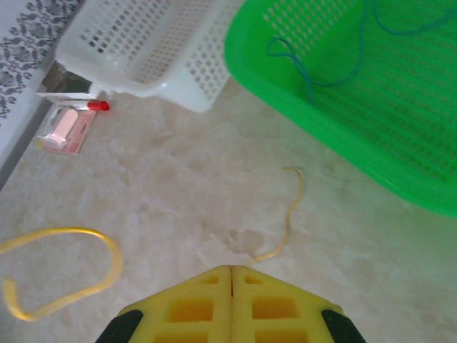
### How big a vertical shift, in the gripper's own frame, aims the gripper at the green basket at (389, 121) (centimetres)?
up 0.6

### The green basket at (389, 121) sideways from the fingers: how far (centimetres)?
right 14.7

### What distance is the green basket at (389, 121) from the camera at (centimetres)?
25.4

